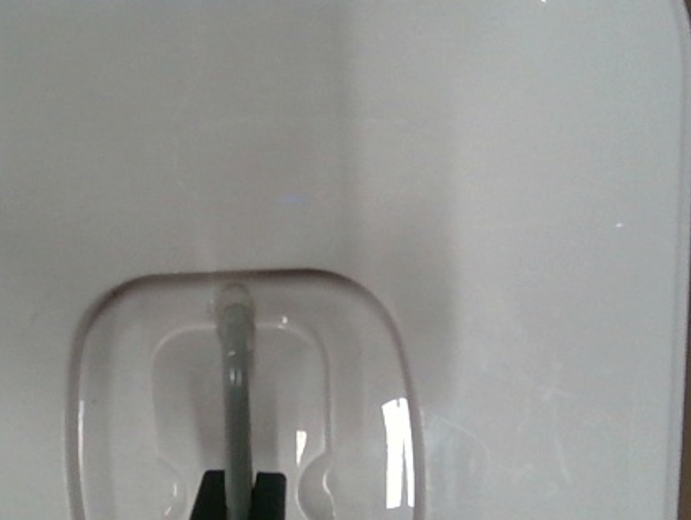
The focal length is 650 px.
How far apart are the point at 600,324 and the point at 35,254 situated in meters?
0.145

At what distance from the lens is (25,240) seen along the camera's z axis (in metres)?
0.162

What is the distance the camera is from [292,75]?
0.511 ft

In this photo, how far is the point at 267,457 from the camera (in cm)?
16.8

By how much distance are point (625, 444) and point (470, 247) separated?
0.066 metres

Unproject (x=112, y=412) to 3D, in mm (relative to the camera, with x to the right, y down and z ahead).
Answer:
(-63, 41, 168)

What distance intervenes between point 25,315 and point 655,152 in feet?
0.537

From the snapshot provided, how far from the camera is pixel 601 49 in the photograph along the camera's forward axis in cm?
15.6

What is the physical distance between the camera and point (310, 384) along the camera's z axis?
165mm

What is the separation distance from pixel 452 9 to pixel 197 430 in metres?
0.121

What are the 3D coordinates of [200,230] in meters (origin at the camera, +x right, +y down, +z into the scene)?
(-0.037, -0.007, 0.161)

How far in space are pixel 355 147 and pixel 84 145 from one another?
68 mm

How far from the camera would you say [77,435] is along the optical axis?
0.554ft

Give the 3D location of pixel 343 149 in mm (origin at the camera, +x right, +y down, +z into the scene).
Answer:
(-1, -27, 158)

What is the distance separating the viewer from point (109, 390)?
0.167m

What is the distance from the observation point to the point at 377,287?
16.3 cm

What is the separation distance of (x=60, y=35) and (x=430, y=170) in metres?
0.096

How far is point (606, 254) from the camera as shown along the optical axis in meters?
0.164
